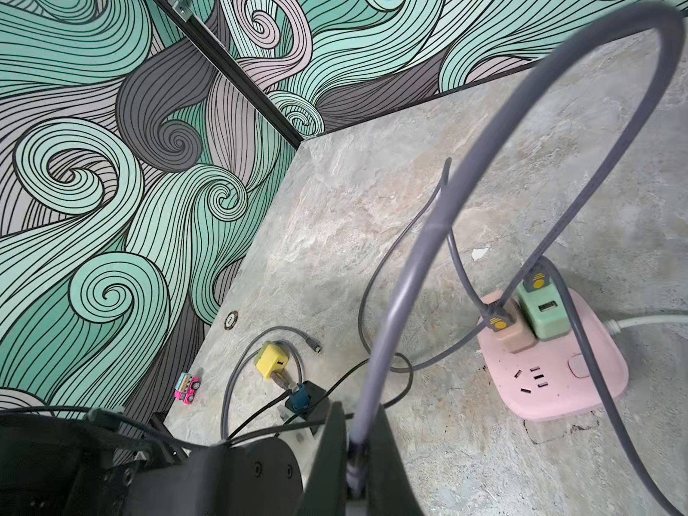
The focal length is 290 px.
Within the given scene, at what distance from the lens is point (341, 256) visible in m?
0.503

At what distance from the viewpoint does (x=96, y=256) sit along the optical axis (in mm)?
552

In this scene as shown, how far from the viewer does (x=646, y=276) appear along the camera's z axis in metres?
0.252

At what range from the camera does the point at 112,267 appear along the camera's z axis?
22.43 inches

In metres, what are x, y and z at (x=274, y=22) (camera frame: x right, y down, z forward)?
(-0.137, -0.438, 0.579)

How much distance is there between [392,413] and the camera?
329mm

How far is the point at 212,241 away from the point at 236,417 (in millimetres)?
387

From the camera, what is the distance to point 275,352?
0.455m

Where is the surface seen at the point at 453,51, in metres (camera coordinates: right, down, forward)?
(0.197, -0.345, 0.509)

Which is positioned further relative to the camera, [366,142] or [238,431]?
[366,142]

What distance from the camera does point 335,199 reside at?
601 mm

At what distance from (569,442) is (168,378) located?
70.9 cm

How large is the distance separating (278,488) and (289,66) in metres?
0.720

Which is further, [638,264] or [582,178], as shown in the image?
[582,178]

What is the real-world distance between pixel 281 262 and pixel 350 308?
0.735 feet

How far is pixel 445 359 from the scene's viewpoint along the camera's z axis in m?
0.322

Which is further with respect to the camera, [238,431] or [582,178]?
[238,431]

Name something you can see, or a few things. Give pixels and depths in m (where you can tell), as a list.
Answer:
- grey cable (439, 227)
- toy car (188, 388): 0.559 m
- green adapter (543, 308): 0.223 m
- yellow adapter (271, 358): 0.452 m
- tan adapter (510, 327): 0.229 m
- pink power strip (554, 371): 0.237 m
